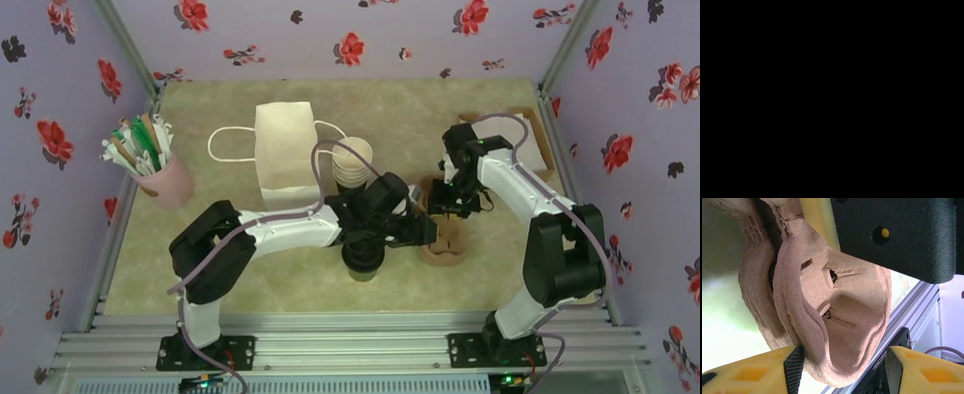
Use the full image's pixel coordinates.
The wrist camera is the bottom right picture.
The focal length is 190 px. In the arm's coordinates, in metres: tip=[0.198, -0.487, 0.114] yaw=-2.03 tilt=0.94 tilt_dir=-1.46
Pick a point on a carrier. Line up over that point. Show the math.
Carrier: at (832, 303)
Going straight down, the gripper lands at: (831, 338)
Error right in the image ≈ 0.047 m
Error up in the image ≈ 0.008 m
Image right, in the arm's axes = (cos(yaw), sin(yaw)) = (cos(-2.03), sin(-2.03)) = (-0.443, -0.896)
Image up, in the arm's axes = (-sin(yaw), cos(yaw)) = (0.896, -0.443)
Move = error right * image right + error up * image up = 0.047 * (-0.443, -0.896) + 0.008 * (0.896, -0.443) = (-0.014, -0.046) m
New position = tip + move = (0.198, -0.487) + (-0.014, -0.046) = (0.184, -0.533) m
Length of the move = sqrt((-0.014)^2 + (-0.046)^2) = 0.048 m
Lined up already (within 0.02 m)? 0.048 >= 0.02, so no
